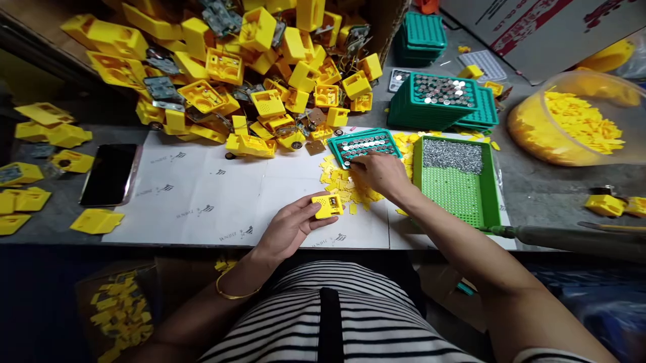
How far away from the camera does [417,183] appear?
1.074 ft

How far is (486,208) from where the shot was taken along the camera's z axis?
31.9 cm

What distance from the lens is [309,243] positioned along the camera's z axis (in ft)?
0.986

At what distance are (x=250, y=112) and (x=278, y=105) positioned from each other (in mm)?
90

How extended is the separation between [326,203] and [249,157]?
0.714 ft

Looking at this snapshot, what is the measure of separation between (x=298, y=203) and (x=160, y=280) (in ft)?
2.009

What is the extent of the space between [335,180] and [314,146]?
0.347ft

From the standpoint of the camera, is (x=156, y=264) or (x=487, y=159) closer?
(x=487, y=159)

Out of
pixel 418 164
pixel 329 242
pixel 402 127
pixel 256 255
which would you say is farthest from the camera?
pixel 402 127

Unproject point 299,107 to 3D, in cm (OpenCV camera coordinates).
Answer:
(-4.8, -17.0, 28.2)

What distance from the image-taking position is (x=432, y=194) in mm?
326

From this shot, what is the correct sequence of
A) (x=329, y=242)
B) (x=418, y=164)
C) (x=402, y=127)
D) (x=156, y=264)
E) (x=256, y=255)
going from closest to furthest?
(x=256, y=255)
(x=329, y=242)
(x=418, y=164)
(x=402, y=127)
(x=156, y=264)

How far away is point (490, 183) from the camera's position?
31.8 centimetres

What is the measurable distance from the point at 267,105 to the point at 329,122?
0.121 m

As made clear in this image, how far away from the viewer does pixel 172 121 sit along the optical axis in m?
0.267

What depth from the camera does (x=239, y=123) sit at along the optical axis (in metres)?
0.291

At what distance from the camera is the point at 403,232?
312 mm

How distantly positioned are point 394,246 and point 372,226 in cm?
6.3

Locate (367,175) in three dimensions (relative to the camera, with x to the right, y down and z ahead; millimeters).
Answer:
(65, -14, 263)

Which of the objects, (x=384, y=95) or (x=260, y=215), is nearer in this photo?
(x=260, y=215)

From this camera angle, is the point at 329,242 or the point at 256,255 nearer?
the point at 256,255

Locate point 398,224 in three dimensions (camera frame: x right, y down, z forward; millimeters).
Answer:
(138, 110, 316)

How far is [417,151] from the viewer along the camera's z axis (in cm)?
34.5
